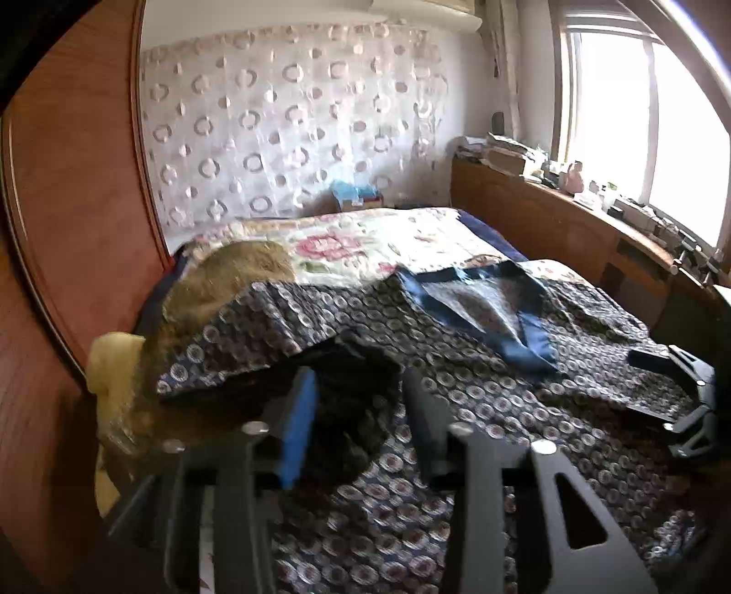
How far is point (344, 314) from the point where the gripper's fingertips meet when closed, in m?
0.20

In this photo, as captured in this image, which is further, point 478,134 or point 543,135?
point 478,134

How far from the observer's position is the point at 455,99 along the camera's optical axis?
1633mm

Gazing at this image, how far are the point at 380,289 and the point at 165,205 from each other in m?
1.93

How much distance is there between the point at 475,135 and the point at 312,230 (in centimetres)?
170.3

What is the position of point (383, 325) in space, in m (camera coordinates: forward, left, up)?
(0.312, -0.027, -0.018)

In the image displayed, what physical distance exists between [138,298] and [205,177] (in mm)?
1213

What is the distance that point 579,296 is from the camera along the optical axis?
36.1 cm

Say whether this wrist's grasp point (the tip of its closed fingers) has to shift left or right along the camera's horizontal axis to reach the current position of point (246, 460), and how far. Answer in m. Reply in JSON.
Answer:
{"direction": "left", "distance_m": 0.029}

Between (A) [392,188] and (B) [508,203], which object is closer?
(B) [508,203]

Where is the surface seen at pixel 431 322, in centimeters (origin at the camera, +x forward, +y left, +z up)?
(31.4, -8.4, -1.6)

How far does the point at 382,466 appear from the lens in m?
0.18

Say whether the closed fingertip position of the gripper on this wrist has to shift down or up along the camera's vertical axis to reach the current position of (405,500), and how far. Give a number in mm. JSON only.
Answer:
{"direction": "down", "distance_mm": 98}

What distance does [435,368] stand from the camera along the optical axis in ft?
0.85

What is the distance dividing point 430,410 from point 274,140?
6.318 feet

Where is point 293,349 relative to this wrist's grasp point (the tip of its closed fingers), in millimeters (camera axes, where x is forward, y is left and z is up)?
(88, 51, 3)

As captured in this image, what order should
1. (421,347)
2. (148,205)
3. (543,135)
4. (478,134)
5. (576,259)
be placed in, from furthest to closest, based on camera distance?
(478,134) > (543,135) > (576,259) > (148,205) > (421,347)

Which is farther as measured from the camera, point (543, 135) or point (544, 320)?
point (543, 135)

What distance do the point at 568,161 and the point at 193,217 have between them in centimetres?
265.6

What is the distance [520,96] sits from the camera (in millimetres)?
1387

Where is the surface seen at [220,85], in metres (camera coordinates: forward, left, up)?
(1.197, 0.861, 1.403)

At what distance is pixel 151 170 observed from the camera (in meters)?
1.36

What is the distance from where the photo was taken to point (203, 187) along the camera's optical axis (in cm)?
157.1

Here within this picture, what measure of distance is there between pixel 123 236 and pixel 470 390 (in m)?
0.97

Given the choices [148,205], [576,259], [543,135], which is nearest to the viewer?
[148,205]

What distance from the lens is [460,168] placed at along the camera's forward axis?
1.90m

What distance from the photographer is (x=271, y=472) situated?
0.06 m
